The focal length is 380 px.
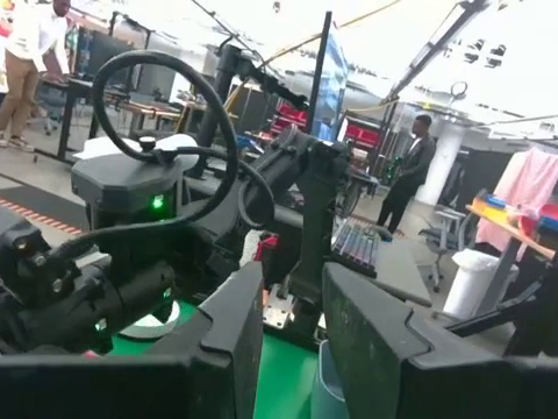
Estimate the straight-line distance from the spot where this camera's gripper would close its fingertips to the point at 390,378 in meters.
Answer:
0.047

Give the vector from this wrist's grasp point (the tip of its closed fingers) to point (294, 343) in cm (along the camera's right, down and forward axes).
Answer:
(2.4, 23.2, 59.6)

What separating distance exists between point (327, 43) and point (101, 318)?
0.894m

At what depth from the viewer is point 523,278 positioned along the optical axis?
10.230 ft

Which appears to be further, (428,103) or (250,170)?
(428,103)

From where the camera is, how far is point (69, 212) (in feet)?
9.773

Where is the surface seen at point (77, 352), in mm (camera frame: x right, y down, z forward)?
(-136, 96, 244)

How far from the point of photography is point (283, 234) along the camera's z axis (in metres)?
1.053

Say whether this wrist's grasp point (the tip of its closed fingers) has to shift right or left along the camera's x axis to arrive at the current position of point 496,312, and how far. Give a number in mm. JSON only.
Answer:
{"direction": "right", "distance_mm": 359}

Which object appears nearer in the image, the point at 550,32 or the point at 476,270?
the point at 476,270

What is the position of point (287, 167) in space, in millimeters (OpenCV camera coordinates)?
(9, -50, 443)

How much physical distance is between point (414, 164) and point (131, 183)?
177.10 inches

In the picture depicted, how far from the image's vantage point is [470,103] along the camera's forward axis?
4.709m

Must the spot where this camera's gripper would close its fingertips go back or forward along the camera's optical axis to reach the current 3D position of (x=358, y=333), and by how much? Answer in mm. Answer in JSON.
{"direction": "back", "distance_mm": 30}

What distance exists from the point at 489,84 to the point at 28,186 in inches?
200.08

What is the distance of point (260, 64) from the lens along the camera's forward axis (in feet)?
3.706

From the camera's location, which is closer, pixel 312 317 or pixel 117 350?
pixel 117 350

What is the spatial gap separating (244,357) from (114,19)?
5431 mm

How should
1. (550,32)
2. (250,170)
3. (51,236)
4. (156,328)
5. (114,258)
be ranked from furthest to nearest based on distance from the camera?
(550,32)
(51,236)
(156,328)
(250,170)
(114,258)

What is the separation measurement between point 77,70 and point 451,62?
14.337 ft

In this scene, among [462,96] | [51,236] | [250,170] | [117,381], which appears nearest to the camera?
[117,381]

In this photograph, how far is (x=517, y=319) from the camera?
0.636m

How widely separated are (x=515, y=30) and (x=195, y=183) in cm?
455.0

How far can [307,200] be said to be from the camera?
1.830 ft

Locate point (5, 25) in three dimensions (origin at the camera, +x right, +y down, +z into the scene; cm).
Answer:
(-320.1, -215.4, 421.0)

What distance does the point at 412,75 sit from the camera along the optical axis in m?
4.634

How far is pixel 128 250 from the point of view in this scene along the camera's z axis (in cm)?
27.1
